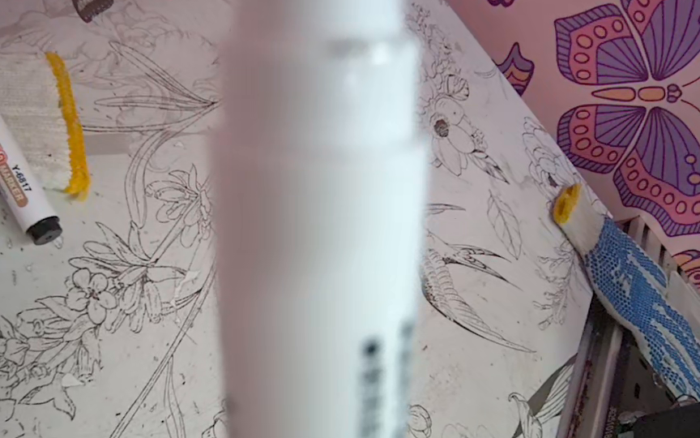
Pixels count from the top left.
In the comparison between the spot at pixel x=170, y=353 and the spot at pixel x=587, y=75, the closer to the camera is the spot at pixel x=170, y=353.
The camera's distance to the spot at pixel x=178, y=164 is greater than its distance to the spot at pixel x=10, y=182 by 7.9 centimetres.
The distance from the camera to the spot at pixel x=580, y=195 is 55.9 centimetres.
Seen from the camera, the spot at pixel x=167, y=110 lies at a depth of 29.8 centimetres.
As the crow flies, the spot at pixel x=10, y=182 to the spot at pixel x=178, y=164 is 9.1 centimetres.
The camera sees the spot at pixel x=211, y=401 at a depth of 23.8 centimetres.
